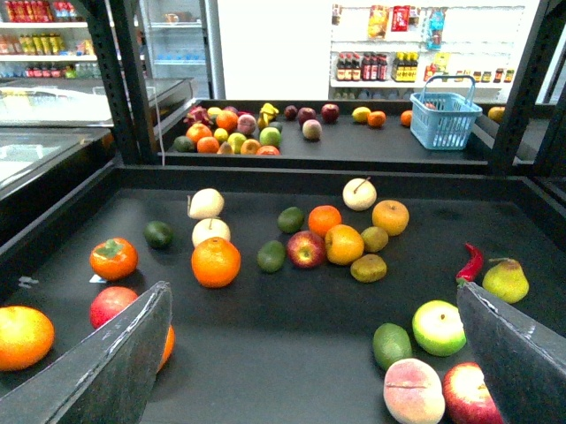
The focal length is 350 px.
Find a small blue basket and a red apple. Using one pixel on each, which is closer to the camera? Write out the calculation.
Small blue basket: at (443, 128), depth ~ 128.7 cm
Red apple: at (112, 299), depth ~ 58.7 cm
Comparison: 58.7 < 128.7
Closer to the camera: red apple
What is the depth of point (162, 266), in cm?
76.2
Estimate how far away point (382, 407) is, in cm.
48.7
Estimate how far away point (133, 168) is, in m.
1.06
